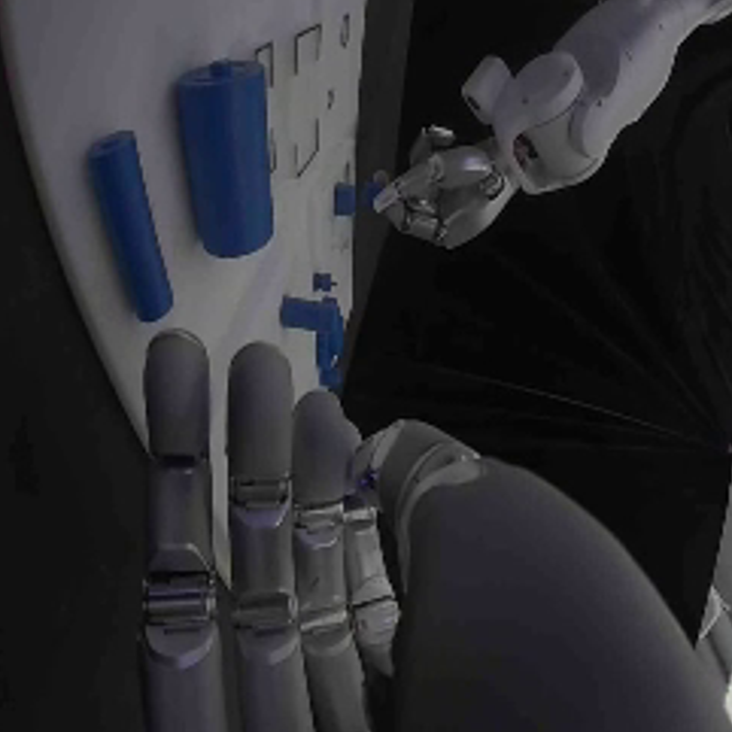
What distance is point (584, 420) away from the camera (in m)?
0.961

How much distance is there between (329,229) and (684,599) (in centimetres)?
125.5

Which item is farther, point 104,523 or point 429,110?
point 429,110

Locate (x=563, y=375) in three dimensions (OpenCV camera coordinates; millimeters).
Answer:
(493, 2, 965)

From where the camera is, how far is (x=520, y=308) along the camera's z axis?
3.177ft

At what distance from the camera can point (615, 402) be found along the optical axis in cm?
95.3

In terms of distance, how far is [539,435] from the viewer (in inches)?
38.38

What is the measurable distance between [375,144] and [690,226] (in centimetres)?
104.7

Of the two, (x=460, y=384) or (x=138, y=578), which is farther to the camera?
(x=460, y=384)

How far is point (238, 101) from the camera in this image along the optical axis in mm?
144

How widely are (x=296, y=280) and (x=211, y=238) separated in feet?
0.481

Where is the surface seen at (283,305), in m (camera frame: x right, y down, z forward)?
(-0.052, -0.032, 0.265)

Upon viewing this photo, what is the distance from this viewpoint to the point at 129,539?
0.496 ft

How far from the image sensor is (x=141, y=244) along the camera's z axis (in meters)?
0.119

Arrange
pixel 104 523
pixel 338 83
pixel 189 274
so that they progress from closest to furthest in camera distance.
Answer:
pixel 104 523
pixel 189 274
pixel 338 83

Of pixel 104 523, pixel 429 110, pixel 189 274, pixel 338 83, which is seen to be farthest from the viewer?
pixel 429 110

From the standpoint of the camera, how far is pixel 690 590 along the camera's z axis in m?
0.878

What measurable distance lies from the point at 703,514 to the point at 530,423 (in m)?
0.620

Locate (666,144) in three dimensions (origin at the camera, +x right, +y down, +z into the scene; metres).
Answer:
(0.861, -0.612, 1.011)

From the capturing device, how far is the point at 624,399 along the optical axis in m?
0.950

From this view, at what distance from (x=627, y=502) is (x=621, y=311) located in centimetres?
42.1

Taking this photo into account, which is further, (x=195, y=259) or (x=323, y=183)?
(x=323, y=183)

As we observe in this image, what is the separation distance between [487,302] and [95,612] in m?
0.956
